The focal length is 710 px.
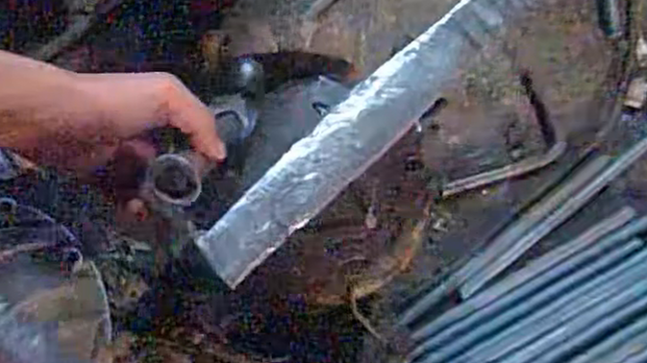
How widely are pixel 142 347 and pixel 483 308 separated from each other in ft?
1.64

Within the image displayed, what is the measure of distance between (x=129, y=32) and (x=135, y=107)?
17.0 cm

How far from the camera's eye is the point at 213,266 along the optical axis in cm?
44.3

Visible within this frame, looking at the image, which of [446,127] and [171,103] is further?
[446,127]

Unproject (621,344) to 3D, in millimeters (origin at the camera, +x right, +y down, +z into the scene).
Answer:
(313, 173, 823)

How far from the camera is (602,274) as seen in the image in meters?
0.84

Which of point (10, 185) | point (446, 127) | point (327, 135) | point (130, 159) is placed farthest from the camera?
point (446, 127)

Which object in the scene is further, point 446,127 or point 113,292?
point 446,127

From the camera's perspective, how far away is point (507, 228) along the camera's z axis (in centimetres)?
84.3

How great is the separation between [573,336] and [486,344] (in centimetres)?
9.3

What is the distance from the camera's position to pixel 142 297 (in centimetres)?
41.7

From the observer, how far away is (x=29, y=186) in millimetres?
391

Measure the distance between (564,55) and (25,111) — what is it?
0.68 m

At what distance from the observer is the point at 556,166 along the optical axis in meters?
0.86

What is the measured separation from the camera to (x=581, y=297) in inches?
32.84

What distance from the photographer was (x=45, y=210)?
0.40 metres

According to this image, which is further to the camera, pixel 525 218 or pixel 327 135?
pixel 525 218

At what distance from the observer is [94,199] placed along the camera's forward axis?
41.3 cm

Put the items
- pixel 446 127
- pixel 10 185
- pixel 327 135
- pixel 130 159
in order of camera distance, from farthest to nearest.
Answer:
pixel 446 127, pixel 327 135, pixel 130 159, pixel 10 185

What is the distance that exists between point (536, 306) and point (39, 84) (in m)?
0.62

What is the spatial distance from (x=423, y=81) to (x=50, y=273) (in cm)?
28.1

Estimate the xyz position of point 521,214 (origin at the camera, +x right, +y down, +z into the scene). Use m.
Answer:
(0.219, 0.036, 0.847)

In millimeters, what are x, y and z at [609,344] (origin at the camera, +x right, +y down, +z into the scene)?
(301, 173, 821)
